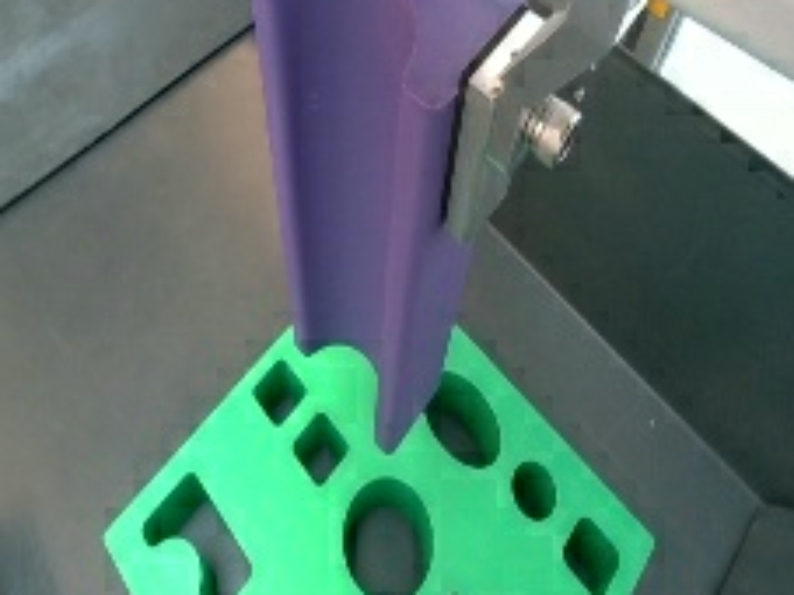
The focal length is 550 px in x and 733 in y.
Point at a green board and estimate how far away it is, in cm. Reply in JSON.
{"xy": [257, 544], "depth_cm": 31.4}
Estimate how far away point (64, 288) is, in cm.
44.5
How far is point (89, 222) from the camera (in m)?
0.475
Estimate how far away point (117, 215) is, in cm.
47.7
